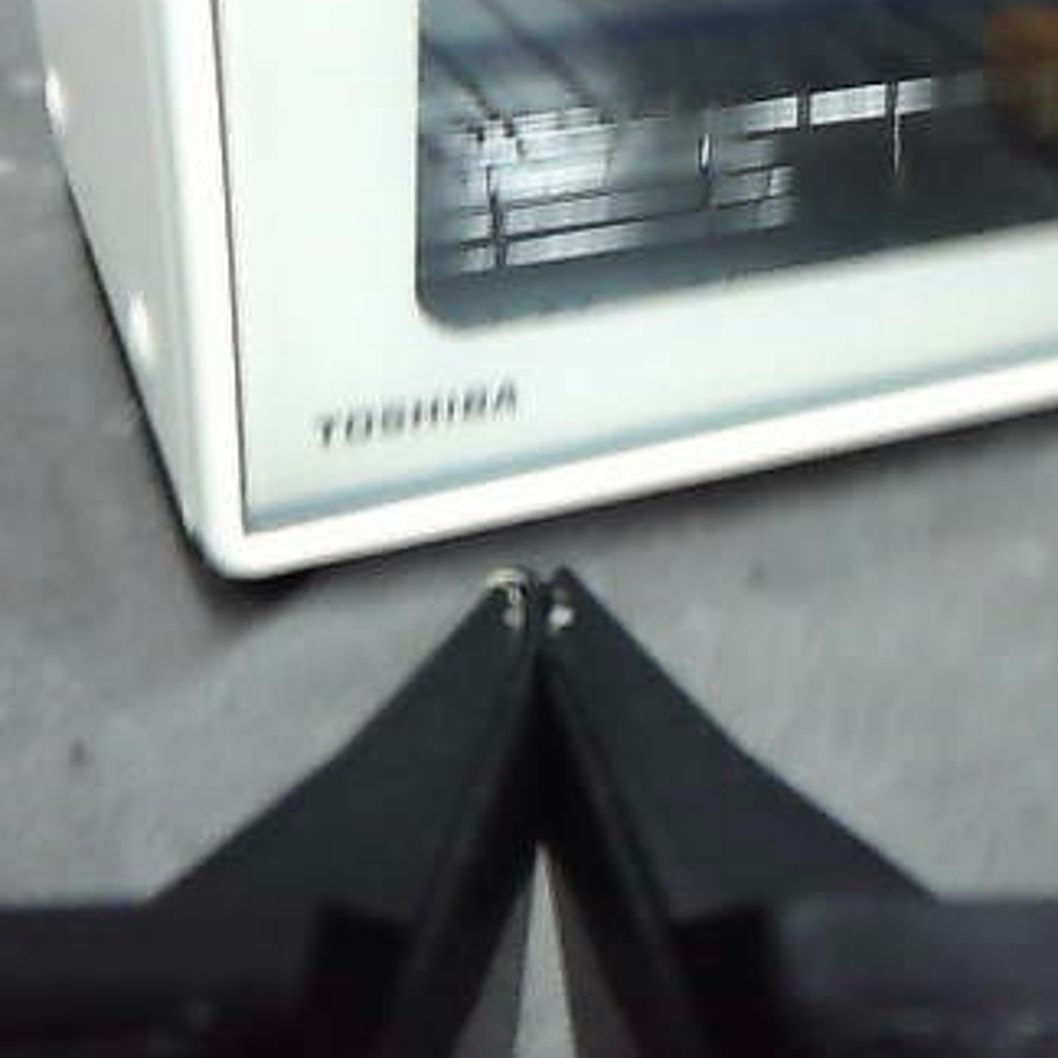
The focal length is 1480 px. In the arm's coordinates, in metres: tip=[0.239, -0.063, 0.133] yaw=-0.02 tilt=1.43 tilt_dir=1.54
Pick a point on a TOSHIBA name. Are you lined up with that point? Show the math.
TOSHIBA name: pixel (419, 419)
Where the gripper would land, going straight down: below the picture
Offset right in the picture ≈ -0.021 m
Offset up in the picture ≈ 0.143 m
Picture right, in the arm's axes = (cos(yaw), sin(yaw)) = (cos(-0.02), sin(-0.02)) = (1.000, -0.020)
Picture up, in the arm's axes = (-sin(yaw), cos(yaw)) = (0.020, 1.000)
Move = offset right × picture right + offset up × picture up = -0.021 × (1.000, -0.020) + 0.143 × (0.020, 1.000) = (-0.018, 0.143) m
Goal = tip + move = (0.239, -0.063) + (-0.018, 0.143) = (0.221, 0.080) m
Length of the move = √((-0.018)² + 0.143²) = 0.144 m
Lined up (within 0.02 m)? 0.144 ≥ 0.02, so no
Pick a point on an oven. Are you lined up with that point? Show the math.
Oven: pixel (546, 400)
Where the gripper would land, going straight down: below the picture
Offset right in the picture ≈ 0.003 m
Offset up in the picture ≈ 0.153 m
Picture right, in the arm's axes = (cos(yaw), sin(yaw)) = (cos(-0.02), sin(-0.02)) = (1.000, -0.020)
Picture up, in the arm's axes = (-sin(yaw), cos(yaw)) = (0.020, 1.000)
Move = offset right × picture right + offset up × picture up = 0.003 × (1.000, -0.020) + 0.153 × (0.020, 1.000) = (0.006, 0.153) m
Goal = tip + move = (0.239, -0.063) + (0.006, 0.153) = (0.245, 0.090) m
Length of the move = √(0.006² + 0.153²) = 0.153 m
Lined up (within 0.02 m)? 0.153 ≥ 0.02, so no
